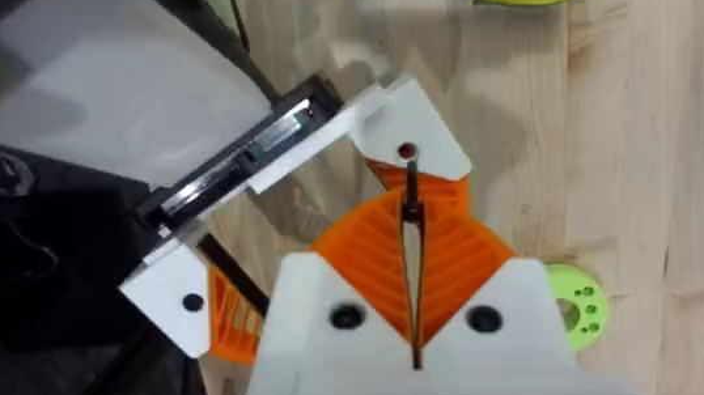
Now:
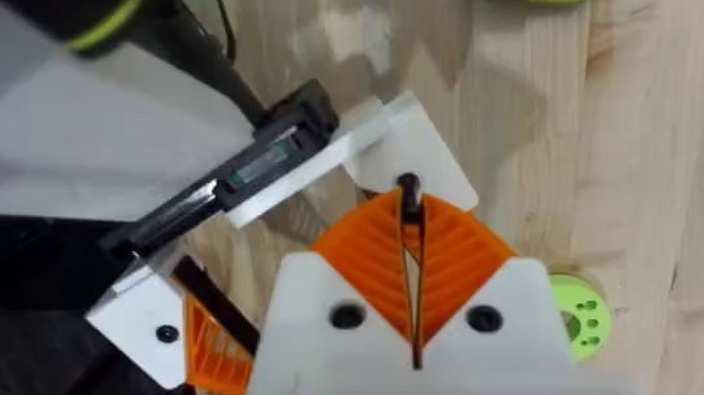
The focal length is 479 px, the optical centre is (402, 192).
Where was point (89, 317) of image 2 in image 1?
[122, 286]
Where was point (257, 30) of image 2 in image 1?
[264, 43]
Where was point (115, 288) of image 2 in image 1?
[146, 260]
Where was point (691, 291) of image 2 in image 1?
[684, 275]
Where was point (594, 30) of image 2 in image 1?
[572, 30]
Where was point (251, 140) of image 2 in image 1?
[269, 112]
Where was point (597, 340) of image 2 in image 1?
[596, 327]
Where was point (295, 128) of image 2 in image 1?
[307, 102]
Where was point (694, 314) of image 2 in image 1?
[688, 298]
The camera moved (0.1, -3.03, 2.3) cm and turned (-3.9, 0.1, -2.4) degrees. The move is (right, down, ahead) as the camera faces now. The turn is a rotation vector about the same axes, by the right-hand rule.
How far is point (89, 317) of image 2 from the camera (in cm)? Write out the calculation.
Match in image 1: (122, 286)
Lens distortion: small
Without the rotation = (122, 286) rotated by (3.9, -0.1, 2.4) degrees = (121, 241)
Parallax in y = 241 − 317 = -76 px
Pixels from centre = 241 − 192 = 49 px
Depth = (focal length × move down − pixels from centre × move ahead) / parallax = (479 × (-3.03) − 49 × 2.3) / (-76) = (-1451.37 − 112.7) / (-76) = -1564.07 / (-76) = 20.6 cm
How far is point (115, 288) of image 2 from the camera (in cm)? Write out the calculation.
Match in image 1: (146, 260)
Lens distortion: small
Without the rotation = (146, 260) rotated by (3.9, -0.1, 2.4) degrees = (145, 216)
Parallax in y = 216 − 288 = -72 px
Pixels from centre = 216 − 192 = 24 px
Depth = (focal length × move down − pixels from centre × move ahead) / parallax = (479 × (-3.03) − 24 × 2.3) / (-72) = (-1451.37 − 55.2) / (-72) = -1506.57 / (-72) = 20.9 cm
